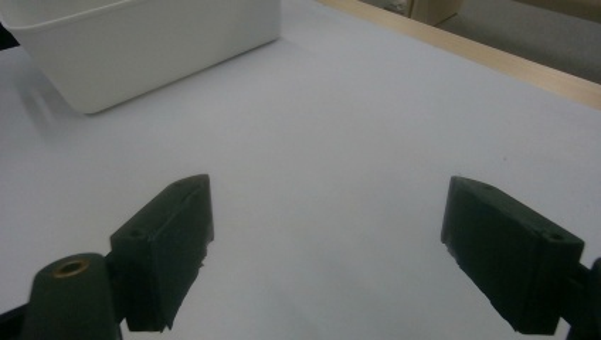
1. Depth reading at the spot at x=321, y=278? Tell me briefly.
20.1 cm from the camera.
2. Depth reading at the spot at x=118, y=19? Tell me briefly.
28.0 cm from the camera.
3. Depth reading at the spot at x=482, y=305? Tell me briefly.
18.7 cm from the camera.
